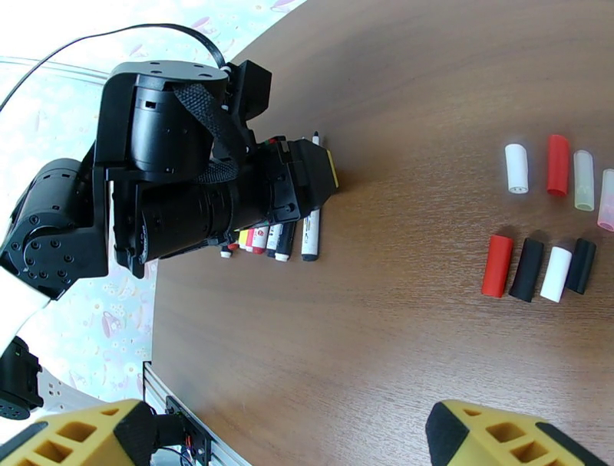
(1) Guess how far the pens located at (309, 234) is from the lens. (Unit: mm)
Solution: 314 mm.
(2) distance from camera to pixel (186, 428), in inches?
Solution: 18.9 in.
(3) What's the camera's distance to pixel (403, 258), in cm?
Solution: 24.4 cm.
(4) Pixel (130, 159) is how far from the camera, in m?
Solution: 0.148 m.
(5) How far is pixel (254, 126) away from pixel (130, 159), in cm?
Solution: 33.5 cm.
